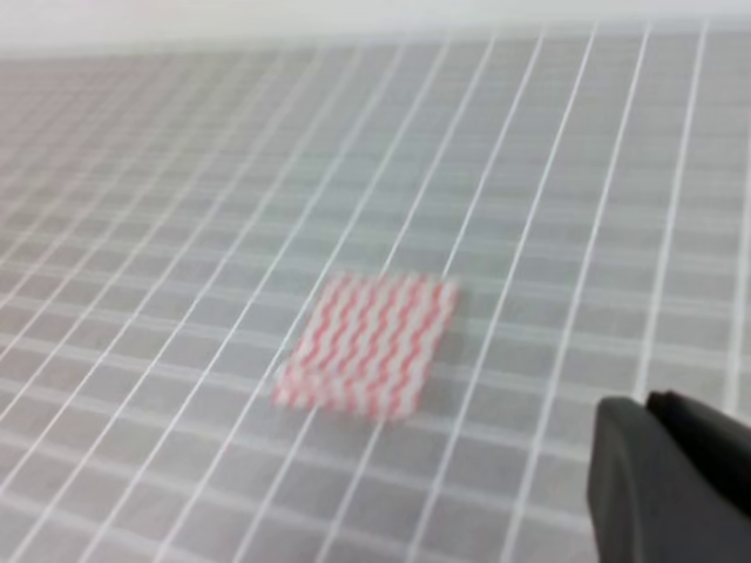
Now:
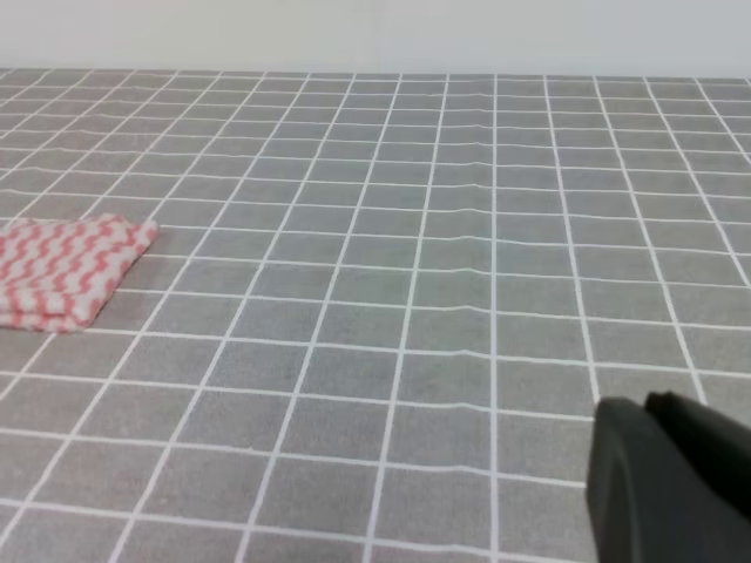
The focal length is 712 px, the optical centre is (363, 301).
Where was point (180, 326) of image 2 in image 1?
[490, 425]
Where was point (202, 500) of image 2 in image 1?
out of view
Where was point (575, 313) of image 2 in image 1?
out of view
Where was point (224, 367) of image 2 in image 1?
[538, 486]
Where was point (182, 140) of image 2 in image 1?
[465, 151]
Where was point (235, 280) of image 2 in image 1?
[537, 366]
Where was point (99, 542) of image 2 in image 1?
out of view
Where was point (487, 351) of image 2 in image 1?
out of view
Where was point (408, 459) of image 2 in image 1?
out of view
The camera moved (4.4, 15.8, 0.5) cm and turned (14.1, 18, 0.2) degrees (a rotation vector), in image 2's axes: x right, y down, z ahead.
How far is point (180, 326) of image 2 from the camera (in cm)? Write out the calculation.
Same point in image 1: (490, 425)
Lens distortion: small
With the camera's turn undone = (490, 425) rotated by (-14.1, -18, -0.2) degrees = (265, 617)
Disparity in y = 617 - 326 = 291 px
Pixels from centre = 617 - 301 = 316 px
Depth = (focal length * move down - pixels from centre * move ahead) / disparity = (712 * 15.8 - 316 * 0.5) / 291 = (11249.6 - 158) / 291 = 11091.6 / 291 = 38.1 cm
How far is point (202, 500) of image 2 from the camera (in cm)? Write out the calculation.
Same point in image 1: out of view, so can't triangulate
Depth ≈ 28.4 cm
